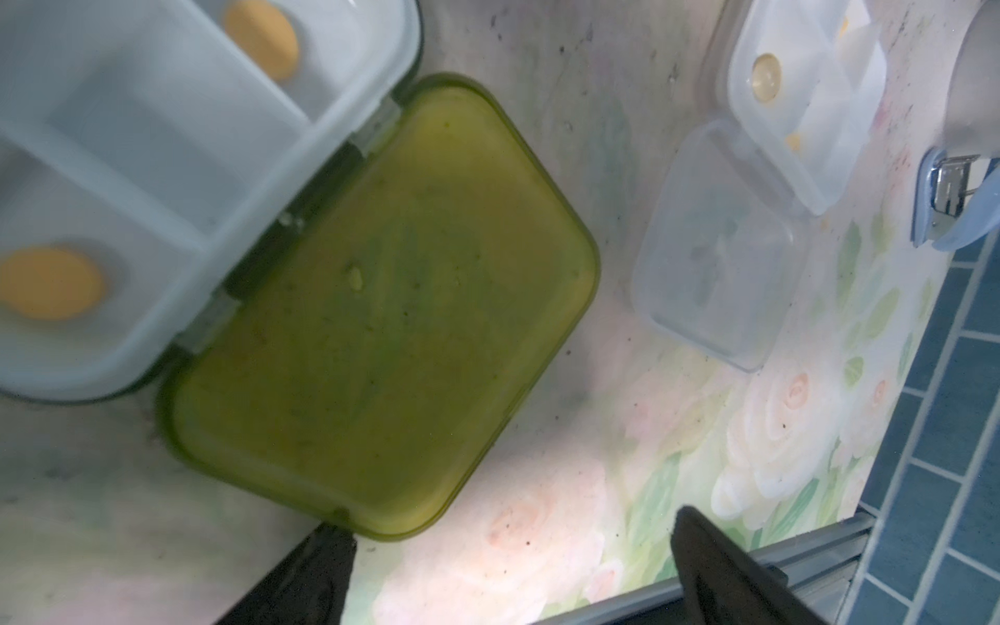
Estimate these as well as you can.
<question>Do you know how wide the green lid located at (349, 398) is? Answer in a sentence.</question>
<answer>For the green lid located at (349, 398), the width is 7.7 cm.</answer>
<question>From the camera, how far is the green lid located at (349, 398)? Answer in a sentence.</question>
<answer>The z-distance from the camera to the green lid located at (349, 398) is 9.1 cm.</answer>
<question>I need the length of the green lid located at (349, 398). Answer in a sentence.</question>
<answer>The longest measurement of the green lid located at (349, 398) is around 10.9 cm.</answer>
